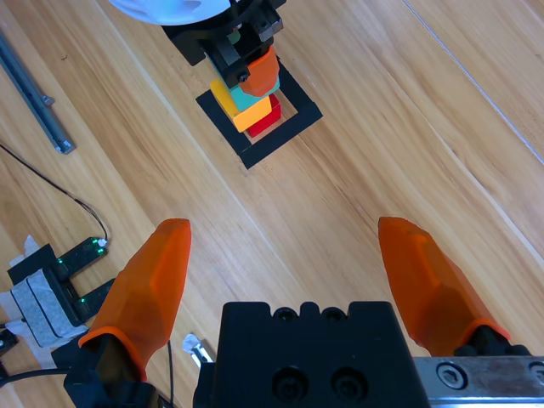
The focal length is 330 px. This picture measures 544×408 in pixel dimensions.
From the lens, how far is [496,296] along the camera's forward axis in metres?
0.339

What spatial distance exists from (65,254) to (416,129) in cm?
40.2

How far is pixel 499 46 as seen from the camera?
36.2 cm

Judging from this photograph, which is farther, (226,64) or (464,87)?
(464,87)

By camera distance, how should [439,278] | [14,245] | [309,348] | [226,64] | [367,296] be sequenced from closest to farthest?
1. [309,348]
2. [439,278]
3. [226,64]
4. [367,296]
5. [14,245]

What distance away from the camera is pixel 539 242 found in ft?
1.119

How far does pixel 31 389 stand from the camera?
0.355 meters

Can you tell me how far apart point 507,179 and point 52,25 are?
0.546 m

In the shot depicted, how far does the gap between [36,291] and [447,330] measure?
15.34 inches

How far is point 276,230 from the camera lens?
357 mm

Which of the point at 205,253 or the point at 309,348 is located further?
the point at 205,253

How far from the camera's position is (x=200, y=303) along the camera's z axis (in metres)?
0.354

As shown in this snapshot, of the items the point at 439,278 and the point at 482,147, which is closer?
the point at 439,278

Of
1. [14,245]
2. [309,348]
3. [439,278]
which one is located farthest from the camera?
[14,245]

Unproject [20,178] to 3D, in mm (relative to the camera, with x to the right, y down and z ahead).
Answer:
(-288, -38, 377)

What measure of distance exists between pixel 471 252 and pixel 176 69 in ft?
1.248

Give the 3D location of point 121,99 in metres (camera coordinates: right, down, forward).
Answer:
(-0.173, -0.129, 0.380)

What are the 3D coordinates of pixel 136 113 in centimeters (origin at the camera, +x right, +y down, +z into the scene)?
(-15.4, -11.1, 37.8)

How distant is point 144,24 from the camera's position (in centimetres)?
38.7

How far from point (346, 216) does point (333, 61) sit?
0.174m

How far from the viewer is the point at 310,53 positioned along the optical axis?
14.70 inches

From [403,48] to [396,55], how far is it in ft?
0.036

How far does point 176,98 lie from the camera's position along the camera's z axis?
377mm
